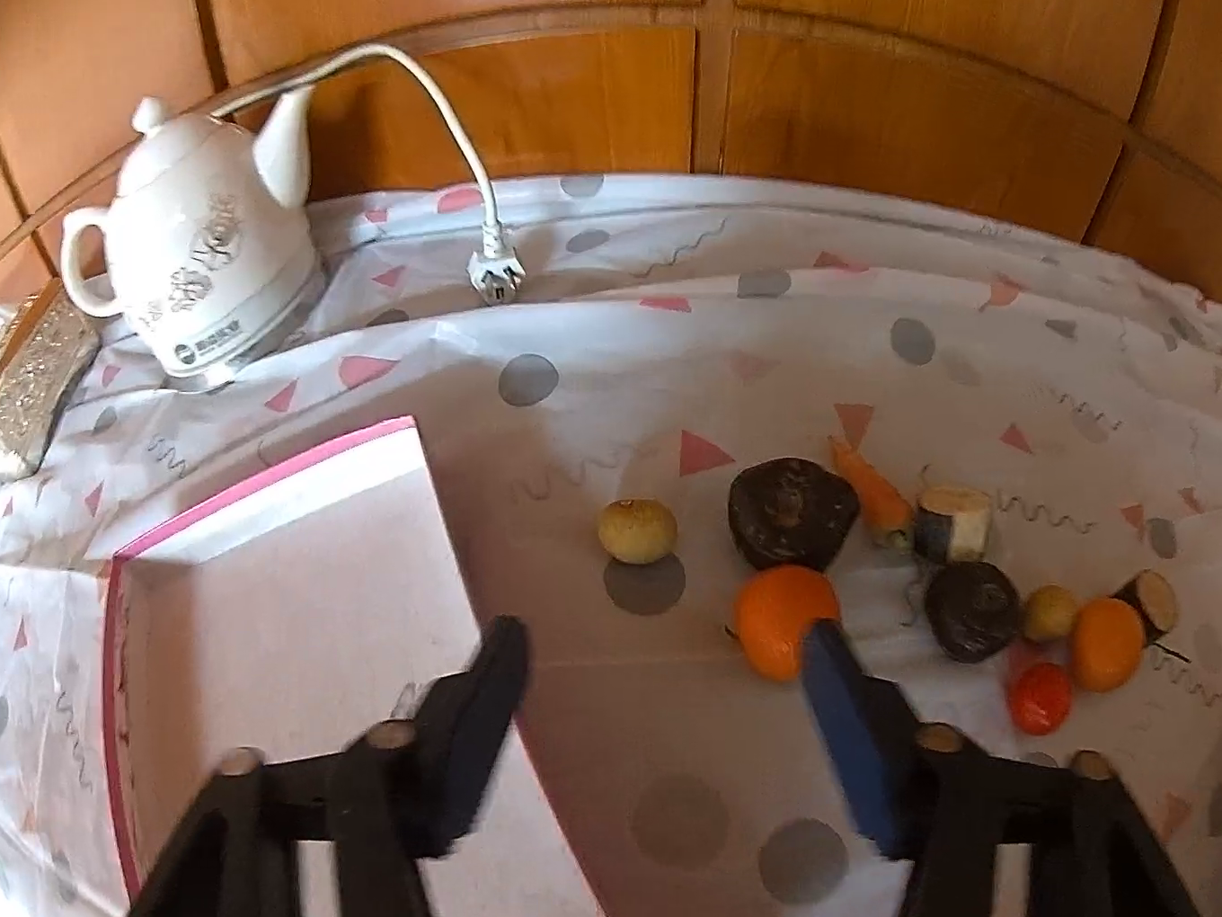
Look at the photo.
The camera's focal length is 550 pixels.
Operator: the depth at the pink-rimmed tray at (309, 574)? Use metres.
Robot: 0.197 m
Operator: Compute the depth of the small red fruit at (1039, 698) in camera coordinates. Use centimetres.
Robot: 16.1 cm
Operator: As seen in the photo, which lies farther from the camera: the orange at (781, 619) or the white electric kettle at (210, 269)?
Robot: the white electric kettle
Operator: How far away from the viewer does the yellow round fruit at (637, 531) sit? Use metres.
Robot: 0.198 m
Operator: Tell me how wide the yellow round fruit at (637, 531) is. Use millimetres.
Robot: 30 mm
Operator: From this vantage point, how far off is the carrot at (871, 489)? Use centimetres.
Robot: 22.1 cm
